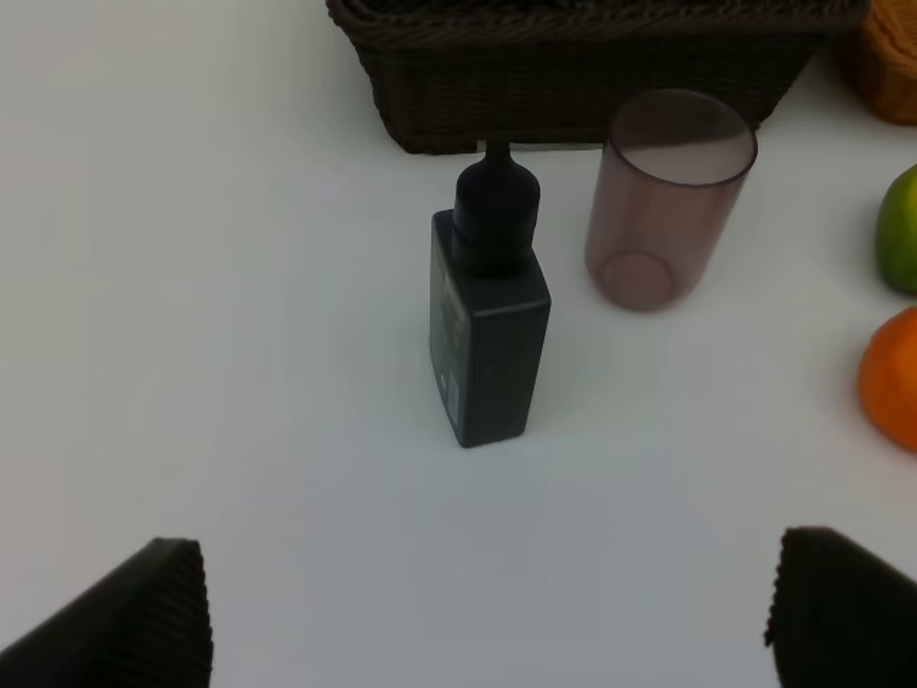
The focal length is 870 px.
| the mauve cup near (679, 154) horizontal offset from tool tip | 3.9 in right. |
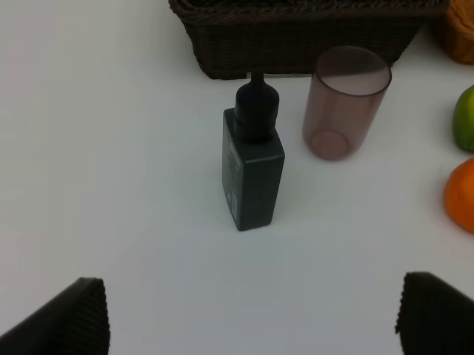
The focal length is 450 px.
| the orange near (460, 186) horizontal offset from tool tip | 7.6 in right. |
